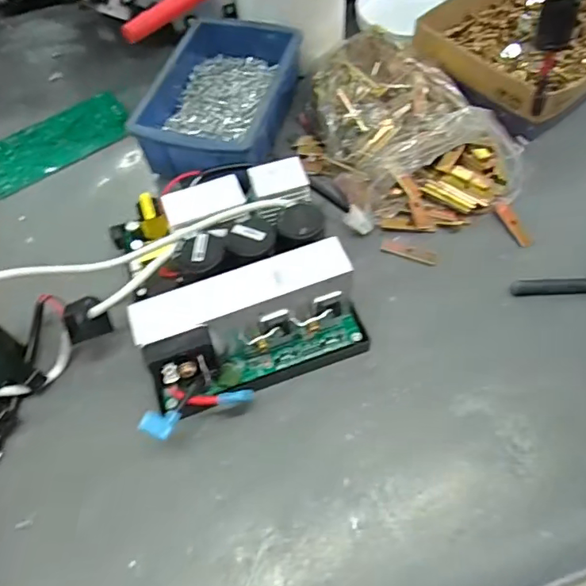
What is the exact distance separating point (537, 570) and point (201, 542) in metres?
0.17

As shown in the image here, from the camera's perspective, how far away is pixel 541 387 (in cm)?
29.7

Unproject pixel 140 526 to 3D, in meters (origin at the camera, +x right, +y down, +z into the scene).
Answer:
(-0.081, 0.124, 0.275)

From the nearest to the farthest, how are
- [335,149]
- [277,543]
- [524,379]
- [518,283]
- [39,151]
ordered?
[277,543] < [524,379] < [518,283] < [335,149] < [39,151]

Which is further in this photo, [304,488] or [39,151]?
[39,151]

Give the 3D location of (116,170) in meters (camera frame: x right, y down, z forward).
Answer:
(-0.142, -0.099, 0.413)

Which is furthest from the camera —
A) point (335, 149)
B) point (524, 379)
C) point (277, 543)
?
point (335, 149)

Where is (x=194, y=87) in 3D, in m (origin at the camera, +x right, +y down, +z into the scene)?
(-0.080, -0.168, 0.415)

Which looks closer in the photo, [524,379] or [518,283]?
[524,379]

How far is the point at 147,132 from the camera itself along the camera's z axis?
360 mm

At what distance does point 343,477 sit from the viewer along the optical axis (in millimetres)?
280

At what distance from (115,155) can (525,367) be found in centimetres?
34.4

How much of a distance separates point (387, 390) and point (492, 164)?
0.620ft

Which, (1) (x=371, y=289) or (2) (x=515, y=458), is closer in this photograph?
(2) (x=515, y=458)

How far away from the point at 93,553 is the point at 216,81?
0.34 meters

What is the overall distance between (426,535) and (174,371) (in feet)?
0.51

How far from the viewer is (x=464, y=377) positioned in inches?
12.04

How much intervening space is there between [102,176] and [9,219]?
7.6 cm

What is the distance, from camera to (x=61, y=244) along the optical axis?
38.1 centimetres

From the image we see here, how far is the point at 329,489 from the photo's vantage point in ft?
0.91

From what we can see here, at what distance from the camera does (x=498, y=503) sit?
26.9 cm

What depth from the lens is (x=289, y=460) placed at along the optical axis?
28.8 centimetres

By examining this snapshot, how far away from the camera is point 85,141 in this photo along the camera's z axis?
0.42m
